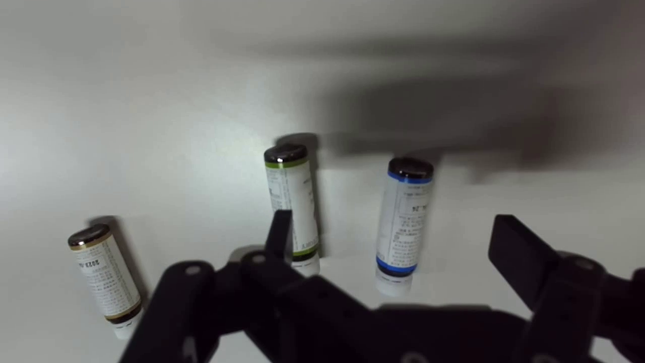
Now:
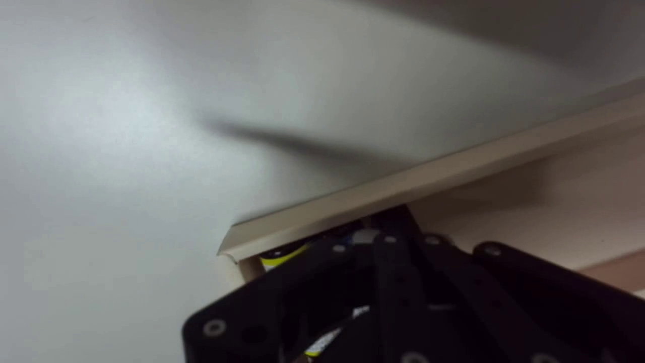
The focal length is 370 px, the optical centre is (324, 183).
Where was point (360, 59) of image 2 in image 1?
out of view
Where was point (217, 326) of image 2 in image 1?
on the gripper
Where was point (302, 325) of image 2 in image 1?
on the gripper
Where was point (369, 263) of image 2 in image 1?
on the gripper
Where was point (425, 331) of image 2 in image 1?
on the gripper
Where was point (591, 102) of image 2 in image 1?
out of view
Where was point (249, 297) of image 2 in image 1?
on the gripper
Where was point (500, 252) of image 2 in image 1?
on the gripper
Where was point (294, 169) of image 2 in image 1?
out of view
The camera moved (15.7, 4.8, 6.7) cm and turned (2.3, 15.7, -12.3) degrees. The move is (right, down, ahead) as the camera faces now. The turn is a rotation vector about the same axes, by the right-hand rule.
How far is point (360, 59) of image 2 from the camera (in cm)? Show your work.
Match in image 1: out of view, so can't triangulate
Depth ≈ 15.8 cm
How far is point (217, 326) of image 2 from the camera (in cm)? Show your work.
Match in image 1: it moves with the camera, so can't triangulate
Depth ≈ 8.6 cm
